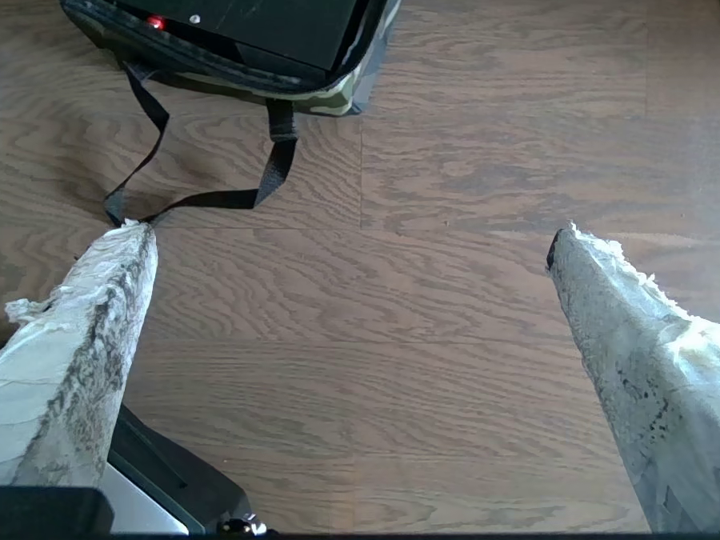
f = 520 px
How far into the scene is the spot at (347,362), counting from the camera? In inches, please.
23.6 in.

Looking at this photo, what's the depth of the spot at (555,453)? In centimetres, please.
61.3 cm.

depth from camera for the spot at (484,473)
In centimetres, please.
61.0 cm.

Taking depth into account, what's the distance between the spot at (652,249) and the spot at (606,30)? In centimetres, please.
25.4 cm.

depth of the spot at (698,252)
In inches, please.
24.4 in.

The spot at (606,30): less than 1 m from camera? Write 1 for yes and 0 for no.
1

